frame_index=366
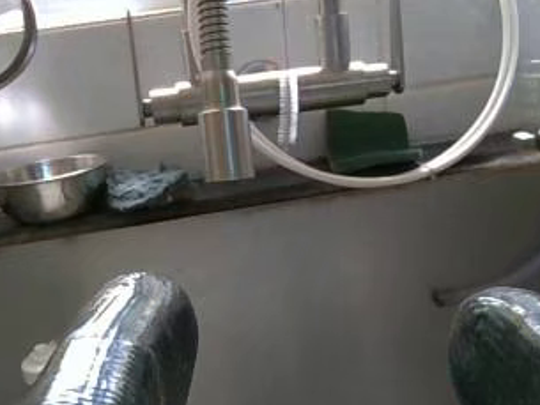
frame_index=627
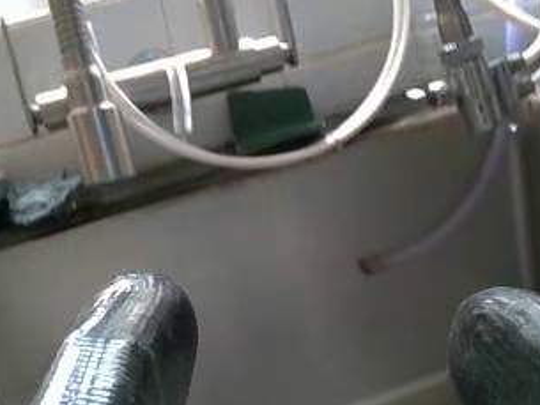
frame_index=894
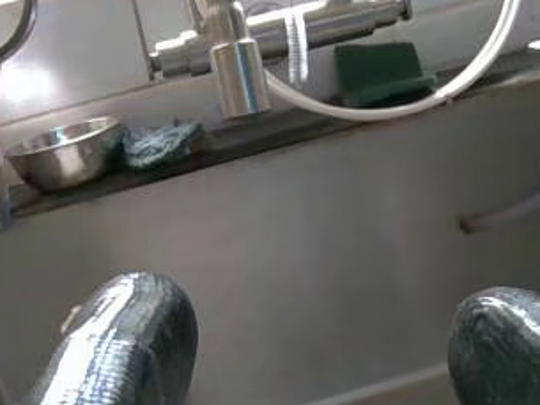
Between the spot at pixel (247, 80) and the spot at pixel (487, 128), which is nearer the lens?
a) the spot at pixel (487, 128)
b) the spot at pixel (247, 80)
b)
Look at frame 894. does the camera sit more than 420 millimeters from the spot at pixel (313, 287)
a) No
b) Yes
b)
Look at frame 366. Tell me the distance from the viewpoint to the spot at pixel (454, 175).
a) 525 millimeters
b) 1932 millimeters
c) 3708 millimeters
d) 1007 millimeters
a)
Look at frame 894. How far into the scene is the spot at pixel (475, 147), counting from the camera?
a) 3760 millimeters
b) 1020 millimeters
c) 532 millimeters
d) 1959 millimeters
c)
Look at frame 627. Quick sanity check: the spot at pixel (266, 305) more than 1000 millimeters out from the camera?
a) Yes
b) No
b)
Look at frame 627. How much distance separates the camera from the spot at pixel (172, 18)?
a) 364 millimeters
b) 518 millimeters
b)
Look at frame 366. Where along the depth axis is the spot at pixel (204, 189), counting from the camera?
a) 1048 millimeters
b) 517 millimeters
b)
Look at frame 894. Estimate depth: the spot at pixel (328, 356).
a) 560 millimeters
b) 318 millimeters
a)
